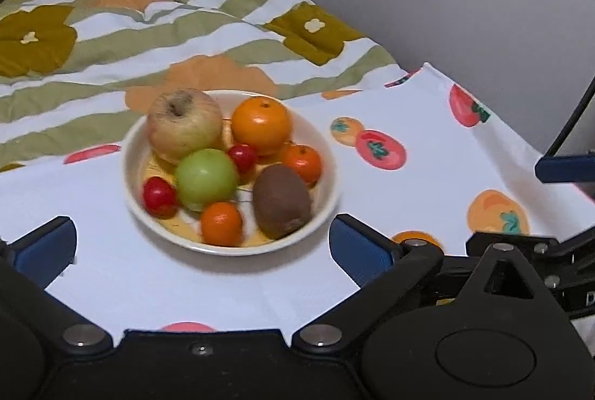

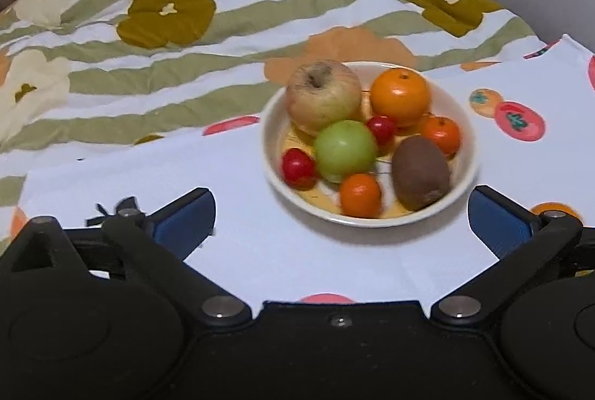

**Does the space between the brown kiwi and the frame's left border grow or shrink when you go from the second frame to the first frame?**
shrink

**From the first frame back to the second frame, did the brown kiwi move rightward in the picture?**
yes

